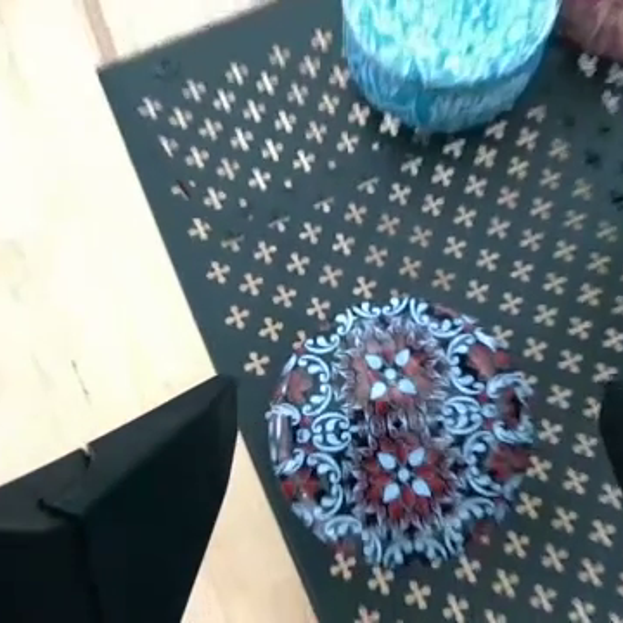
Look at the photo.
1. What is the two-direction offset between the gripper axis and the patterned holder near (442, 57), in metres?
right 0.008m and up 0.067m
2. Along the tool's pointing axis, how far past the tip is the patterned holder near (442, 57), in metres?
about 0.071m
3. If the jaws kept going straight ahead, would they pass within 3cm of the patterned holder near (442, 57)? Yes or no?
no
